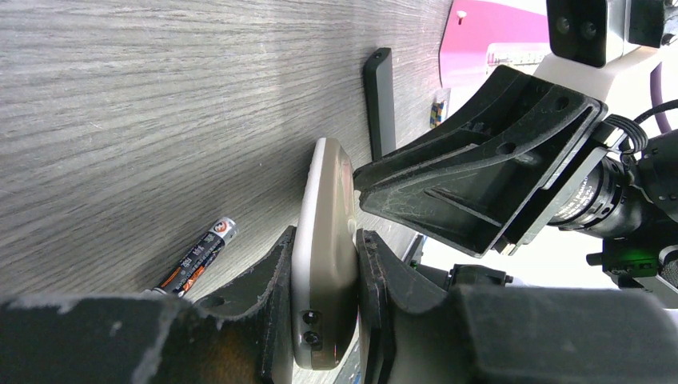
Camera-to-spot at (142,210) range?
114 millimeters
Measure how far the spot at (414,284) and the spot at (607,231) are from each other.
222 millimeters
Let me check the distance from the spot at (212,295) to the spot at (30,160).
57 millimeters
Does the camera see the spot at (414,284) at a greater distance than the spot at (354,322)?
Nope
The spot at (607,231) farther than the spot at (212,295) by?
157 millimeters
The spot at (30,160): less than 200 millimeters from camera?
Yep
